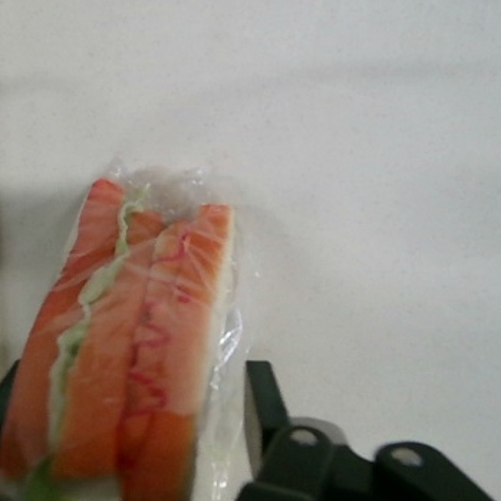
Q1. What's the image-vertical offset of the sandwich @ (x=124, y=358) from the gripper's line in the wrist camera?
A1. up by 1.1 in

